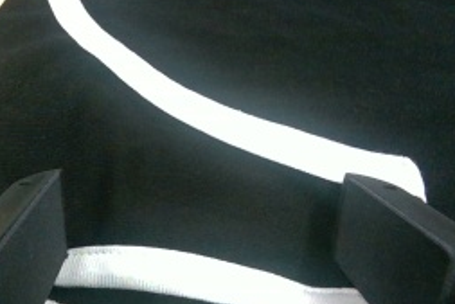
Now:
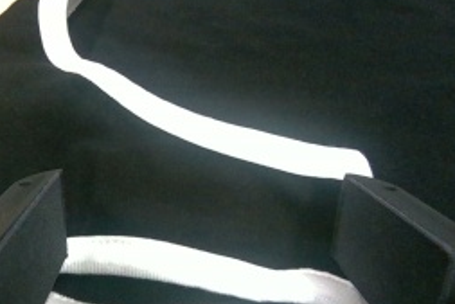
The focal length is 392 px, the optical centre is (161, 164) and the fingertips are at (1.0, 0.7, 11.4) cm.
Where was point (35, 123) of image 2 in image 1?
[47, 116]
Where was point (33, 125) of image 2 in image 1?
[46, 118]
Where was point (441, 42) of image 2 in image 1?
out of view
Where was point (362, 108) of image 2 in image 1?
[408, 109]
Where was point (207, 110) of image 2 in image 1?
[236, 104]
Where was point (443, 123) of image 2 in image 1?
out of view
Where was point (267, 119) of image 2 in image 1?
[303, 117]
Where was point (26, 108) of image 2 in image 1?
[38, 99]
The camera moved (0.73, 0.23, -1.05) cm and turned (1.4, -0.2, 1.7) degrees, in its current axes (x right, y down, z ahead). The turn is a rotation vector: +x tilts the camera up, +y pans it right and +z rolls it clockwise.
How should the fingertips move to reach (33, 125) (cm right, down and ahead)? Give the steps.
Match in image 1: (46, 118)
Lens distortion: small
With the camera's turn undone = (46, 118) rotated by (-1.4, 0.2, -1.7) degrees = (47, 131)
Disparity in x = 47 − 33 = 14 px
Pixels from centre = 47 − 161 = -114 px
Depth = (focal length × move right − pixels from centre × move ahead) ÷ disparity = (392 × 0.73 − (-114) × (-1.05)) ÷ 14 = (286.16 − 119.7) ÷ 14 = 166.46 ÷ 14 = 11.9 cm
Right of the camera = (x − centre x) × depth ÷ focal length = (33 − 161) × 11.9 ÷ 392 = -3.9 cm
Down from the camera = (y − centre y) × depth ÷ focal length = (125 − 164) × 11.9 ÷ 392 = -1.2 cm
Offset = (right, down, depth) − fingertips = (-3.9, -1.2, 11.9) − (1.0, 0.7, 11.4) = (-4.9, -1.9, 0.5) cm
Between the fingers? maybe
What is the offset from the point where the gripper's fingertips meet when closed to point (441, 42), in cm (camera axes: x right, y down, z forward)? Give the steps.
Match in image 1: out of view, so can't triangulate
Estimated depth ≈ 15.7 cm
Right of the camera = (x − centre x) × depth ÷ focal length = (441 − 161) × 15.7 ÷ 392 = 11.2 cm
Down from the camera = (y − centre y) × depth ÷ focal length = (42 − 164) × 15.7 ÷ 392 = -4.9 cm
Offset = (right, down, depth) − fingertips = (11.2, -4.9, 15.7) − (1.0, 0.7, 11.4) = (10.2, -5.6, 4.3) cm
Between the fingers? no
